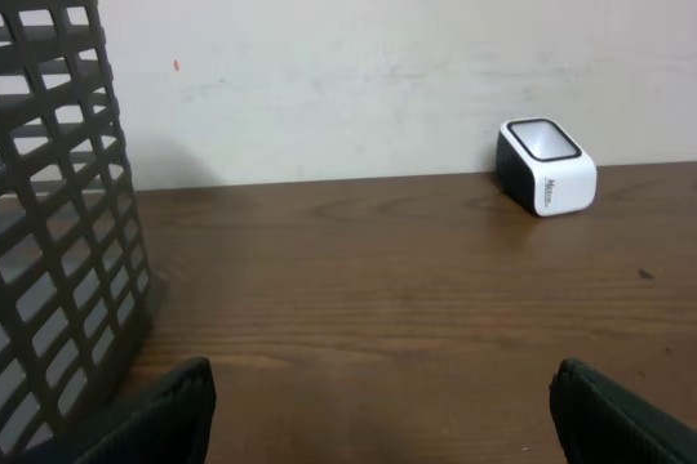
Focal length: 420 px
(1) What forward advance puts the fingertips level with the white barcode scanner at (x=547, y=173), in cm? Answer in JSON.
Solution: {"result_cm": 39.0}
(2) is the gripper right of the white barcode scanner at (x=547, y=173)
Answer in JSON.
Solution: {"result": false}
